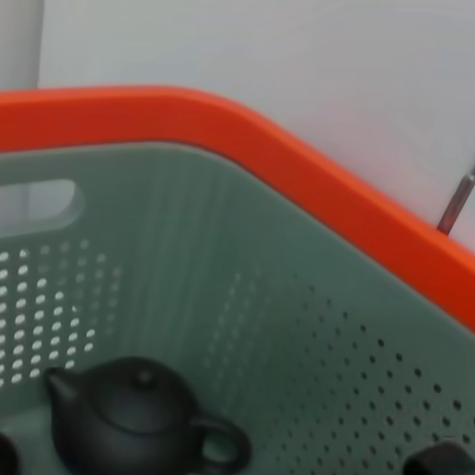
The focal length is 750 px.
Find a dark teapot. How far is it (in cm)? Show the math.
Location: (131, 428)
Opposite edges: (54, 438), (210, 415)
Size in the image = sqrt((210 - 54)^2 + (438 - 415)^2) = 158 px
True size ≈ 8.2 cm
Depth = focal length * true size / size in the image = 750 * 8.2 / 158 = 38.9 cm
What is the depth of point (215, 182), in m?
0.357
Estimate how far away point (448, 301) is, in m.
0.293
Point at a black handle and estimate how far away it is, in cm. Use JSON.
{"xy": [209, 466], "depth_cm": 40.9}
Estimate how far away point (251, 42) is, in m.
0.394
